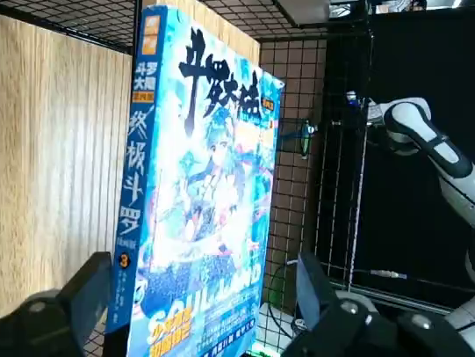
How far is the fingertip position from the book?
0.031 meters

